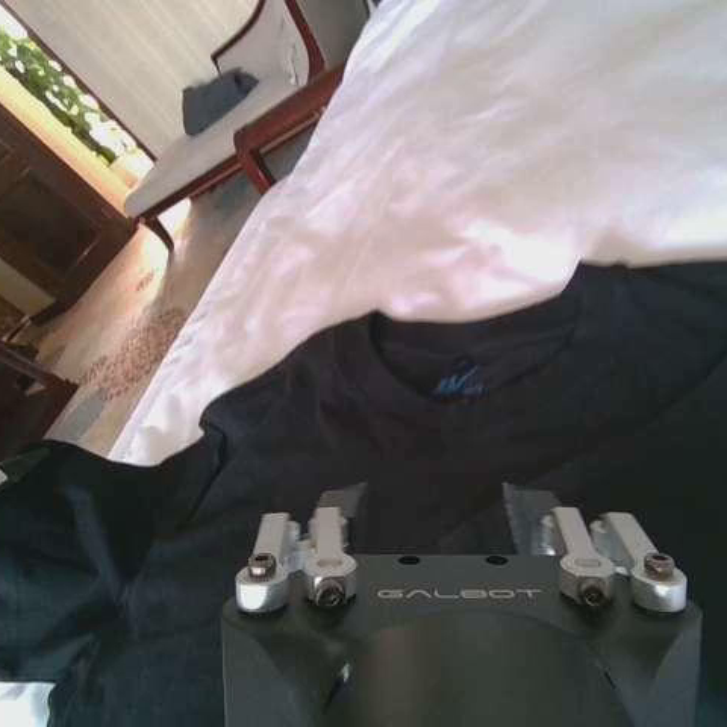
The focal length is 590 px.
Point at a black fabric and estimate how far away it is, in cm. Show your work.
Pixel: (206, 102)
Opposite edges: (183, 117), (244, 73)
Span in the image = √((244 - 183)² + (117 - 73)²) = 75 px
Real span ≈ 43.6 cm
Depth = focal length × real span / span in the image = 590 × 43.6 / 75 = 343.0 cm
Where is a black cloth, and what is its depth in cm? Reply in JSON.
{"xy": [708, 400], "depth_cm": 27.5}
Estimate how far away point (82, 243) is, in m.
4.362
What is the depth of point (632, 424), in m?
0.293
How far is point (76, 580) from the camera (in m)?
0.390
